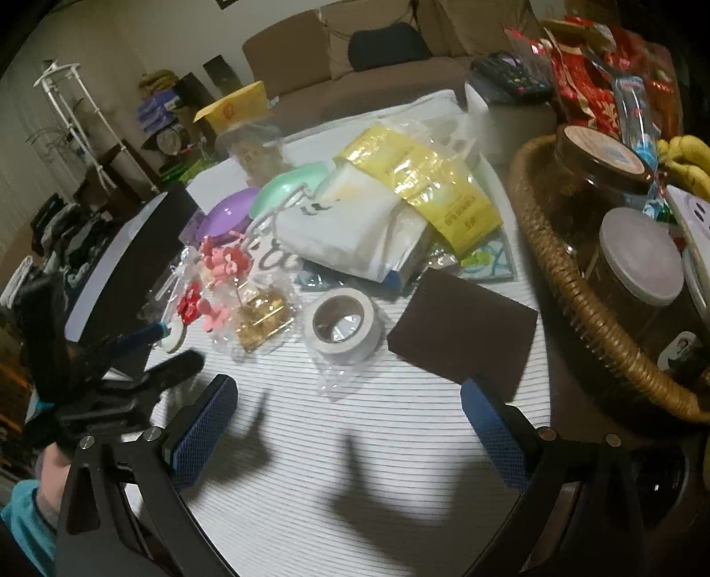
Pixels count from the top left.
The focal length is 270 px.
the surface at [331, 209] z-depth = 9.2 in.
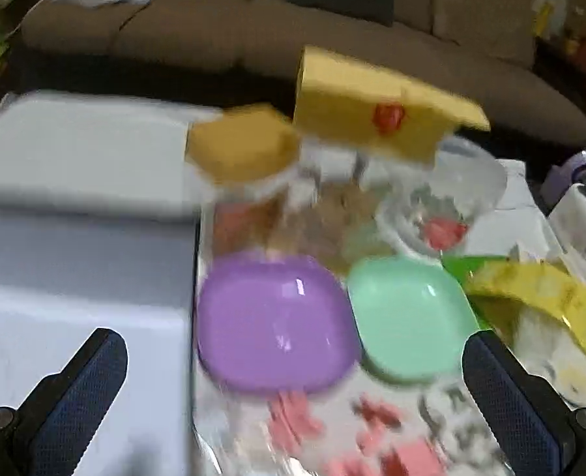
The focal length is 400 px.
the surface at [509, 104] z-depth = 41.2 in.
